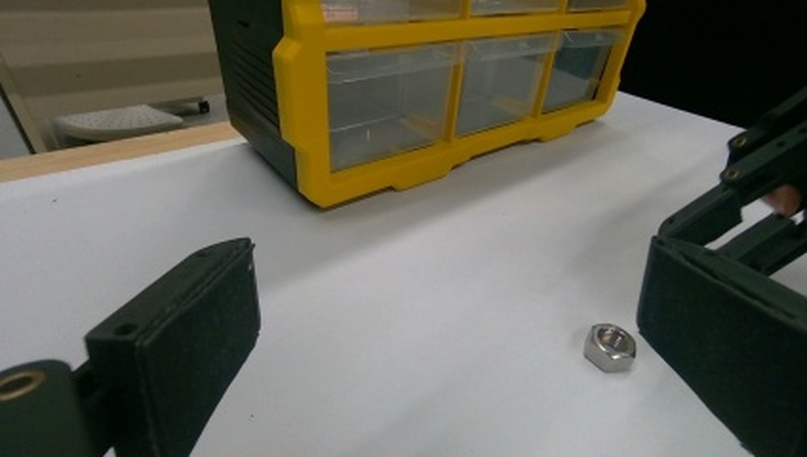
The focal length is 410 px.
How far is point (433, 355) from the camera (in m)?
0.20
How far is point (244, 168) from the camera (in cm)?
34.0
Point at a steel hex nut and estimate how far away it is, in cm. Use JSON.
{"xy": [610, 349], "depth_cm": 19.7}
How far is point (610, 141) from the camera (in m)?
0.44
